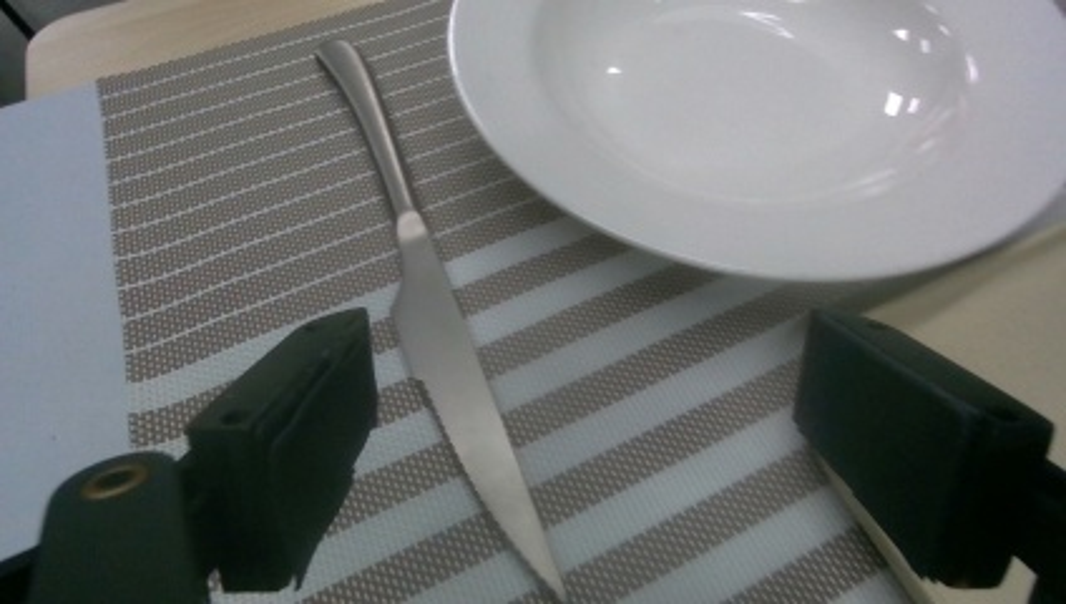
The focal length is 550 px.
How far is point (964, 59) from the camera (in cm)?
19.1
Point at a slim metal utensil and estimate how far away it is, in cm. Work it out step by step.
Location: (438, 348)
Opposite edges: (401, 336), (460, 314)
Size in pixels = √((460 - 401)² + (336 - 314)²) = 63 px
Physical size ≈ 2.0 cm
Distance from the camera = focal length · physical size / size in pixels = 550 · 2.0 / 63 = 17.5 cm
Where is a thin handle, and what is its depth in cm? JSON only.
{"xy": [338, 56], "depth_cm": 23.4}
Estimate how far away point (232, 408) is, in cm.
6.5
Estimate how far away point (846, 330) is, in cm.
8.4
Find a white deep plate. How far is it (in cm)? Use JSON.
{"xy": [790, 139], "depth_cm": 20.0}
